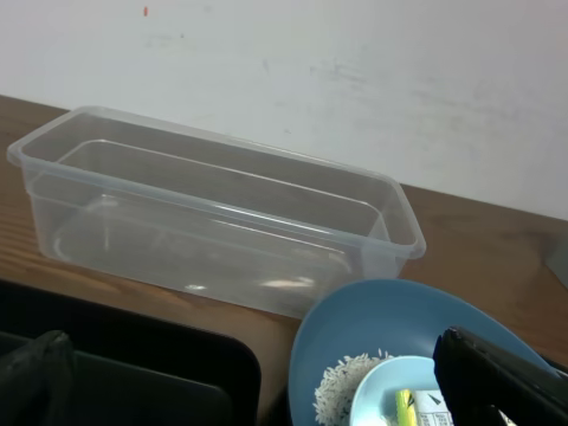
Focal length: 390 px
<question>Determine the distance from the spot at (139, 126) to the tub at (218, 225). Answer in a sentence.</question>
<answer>The distance of the spot at (139, 126) from the tub at (218, 225) is about 165 mm.</answer>
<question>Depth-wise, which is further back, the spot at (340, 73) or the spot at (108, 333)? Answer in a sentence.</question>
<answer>As for the spot at (340, 73) and the spot at (108, 333), the farther away is the spot at (340, 73).</answer>
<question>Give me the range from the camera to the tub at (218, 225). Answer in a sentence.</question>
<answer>Looking through the camera, the tub at (218, 225) is about 278 mm away.</answer>
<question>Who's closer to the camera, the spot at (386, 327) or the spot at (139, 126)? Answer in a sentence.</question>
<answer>The spot at (386, 327) and the spot at (139, 126) differ in depth, and the closer of them is the spot at (386, 327).</answer>
